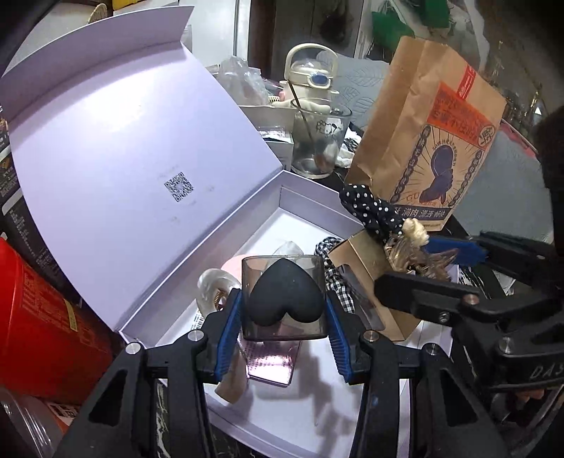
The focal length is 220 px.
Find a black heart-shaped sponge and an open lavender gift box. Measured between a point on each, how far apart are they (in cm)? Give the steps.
Black heart-shaped sponge: pixel (286, 299), depth ≈ 9.5 cm
Open lavender gift box: pixel (317, 197), depth ≈ 22.9 cm
Difference in the image plane ≈ 8.1 cm
Depth difference = 22.9 − 9.5 = 13.4 cm
Distance = √(difference in the image plane² + depth difference²) = √(8.1² + 13.4²) = 15.7 cm
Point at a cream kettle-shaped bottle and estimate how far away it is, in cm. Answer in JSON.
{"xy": [310, 74], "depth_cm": 27.5}
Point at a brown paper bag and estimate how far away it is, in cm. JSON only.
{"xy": [434, 134], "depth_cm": 15.3}
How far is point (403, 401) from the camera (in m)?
0.13
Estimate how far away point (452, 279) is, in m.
0.17
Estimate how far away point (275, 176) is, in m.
0.22
